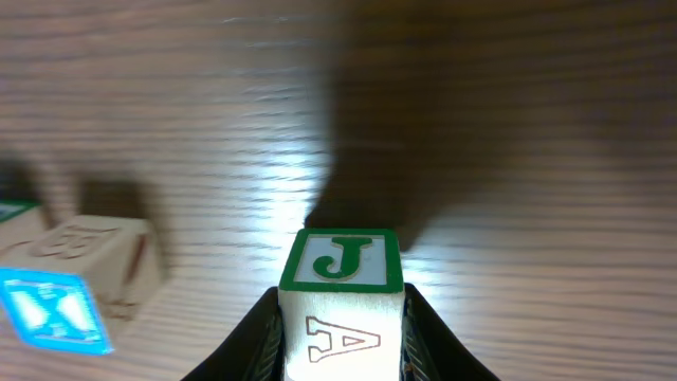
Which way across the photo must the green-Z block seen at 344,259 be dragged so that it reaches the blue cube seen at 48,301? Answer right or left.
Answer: Left
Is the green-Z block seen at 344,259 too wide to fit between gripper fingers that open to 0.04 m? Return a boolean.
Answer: False
